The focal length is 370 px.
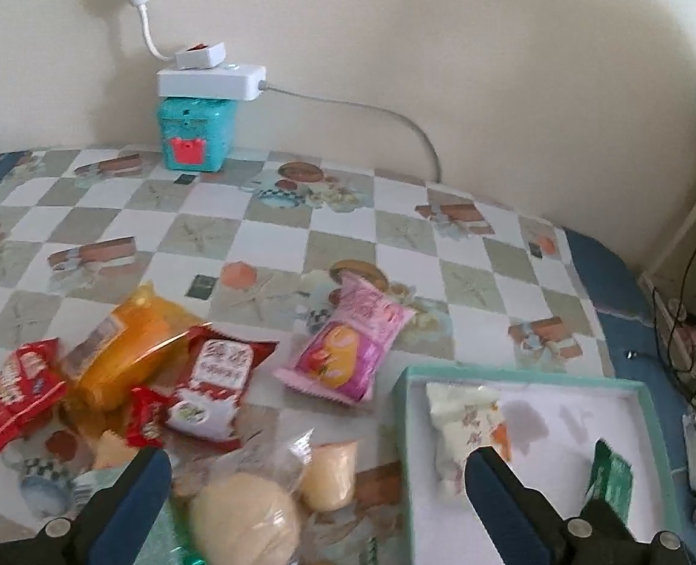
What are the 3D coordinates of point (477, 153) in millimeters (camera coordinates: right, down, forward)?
(176, -180, 466)

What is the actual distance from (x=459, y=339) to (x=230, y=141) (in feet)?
1.144

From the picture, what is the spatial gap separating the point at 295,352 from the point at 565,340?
28.4 cm

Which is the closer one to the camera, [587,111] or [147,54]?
[147,54]

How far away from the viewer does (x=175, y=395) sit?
197 mm

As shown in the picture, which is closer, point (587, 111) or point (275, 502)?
point (275, 502)

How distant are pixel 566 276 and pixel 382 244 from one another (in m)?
0.259

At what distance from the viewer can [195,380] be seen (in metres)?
0.208

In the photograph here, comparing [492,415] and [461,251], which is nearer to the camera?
[492,415]

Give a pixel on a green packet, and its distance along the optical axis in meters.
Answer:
(611, 478), 0.216 meters

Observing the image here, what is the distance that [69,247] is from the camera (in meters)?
0.289

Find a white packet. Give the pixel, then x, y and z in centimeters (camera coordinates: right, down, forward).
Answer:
[466, 427], at (8.3, 9.5, 23.1)

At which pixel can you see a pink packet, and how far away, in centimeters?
(348, 348), 23.6 centimeters

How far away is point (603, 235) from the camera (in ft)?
1.757

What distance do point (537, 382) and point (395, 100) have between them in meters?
0.350

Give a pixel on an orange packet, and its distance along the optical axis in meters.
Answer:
[130,354], 0.198 meters

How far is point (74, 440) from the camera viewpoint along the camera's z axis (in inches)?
7.05

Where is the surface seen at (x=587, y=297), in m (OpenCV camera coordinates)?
(0.315, 0.006, 0.415)

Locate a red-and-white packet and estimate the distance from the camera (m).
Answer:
[212,391], 0.206 m

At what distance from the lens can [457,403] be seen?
0.244m

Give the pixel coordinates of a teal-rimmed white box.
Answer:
[650, 415]

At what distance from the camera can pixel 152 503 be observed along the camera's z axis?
77 mm

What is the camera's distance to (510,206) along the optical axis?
0.494 metres
